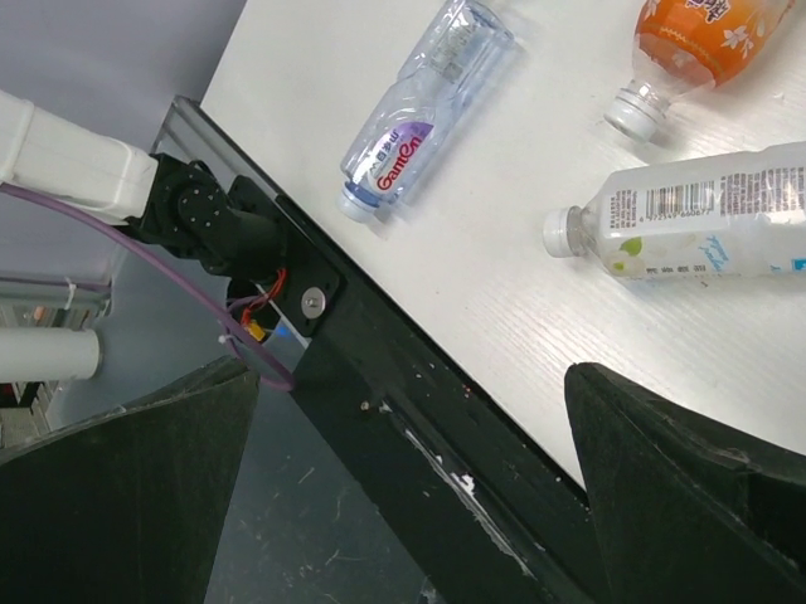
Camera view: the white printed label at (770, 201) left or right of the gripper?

Going by the photo, right.

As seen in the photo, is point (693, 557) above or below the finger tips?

Point (693, 557) appears below the finger tips in the photo.

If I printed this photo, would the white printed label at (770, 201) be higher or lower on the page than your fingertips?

The white printed label at (770, 201) is higher in the photo.

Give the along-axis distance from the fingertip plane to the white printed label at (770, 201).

The white printed label at (770, 201): 4.3in.

